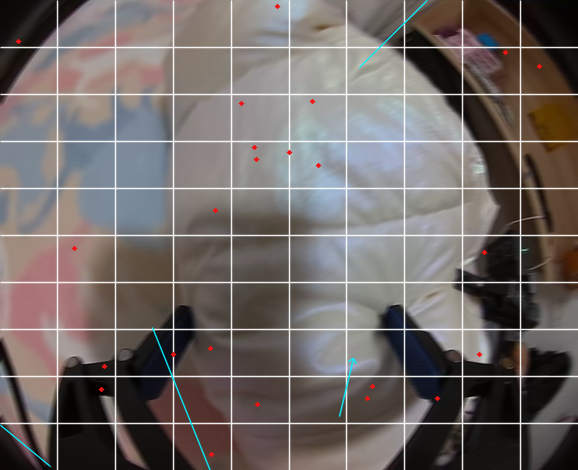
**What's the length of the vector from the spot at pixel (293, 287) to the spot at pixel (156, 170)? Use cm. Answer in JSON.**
{"value_cm": 11.8}

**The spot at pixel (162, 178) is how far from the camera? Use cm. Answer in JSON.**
{"value_cm": 12.7}

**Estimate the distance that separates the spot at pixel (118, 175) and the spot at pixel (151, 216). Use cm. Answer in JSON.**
{"value_cm": 4.0}

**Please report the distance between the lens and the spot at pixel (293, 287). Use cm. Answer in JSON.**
{"value_cm": 10.0}

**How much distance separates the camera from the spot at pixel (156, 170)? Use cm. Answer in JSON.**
{"value_cm": 12.6}

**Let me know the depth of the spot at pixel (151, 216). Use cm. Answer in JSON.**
{"value_cm": 12.0}

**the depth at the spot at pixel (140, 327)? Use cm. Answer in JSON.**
{"value_cm": 10.7}

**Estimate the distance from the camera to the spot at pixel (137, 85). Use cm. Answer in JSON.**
{"value_cm": 11.4}

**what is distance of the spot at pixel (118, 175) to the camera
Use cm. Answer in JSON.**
{"value_cm": 11.0}

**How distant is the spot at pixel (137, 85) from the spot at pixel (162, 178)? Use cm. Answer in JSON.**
{"value_cm": 9.6}

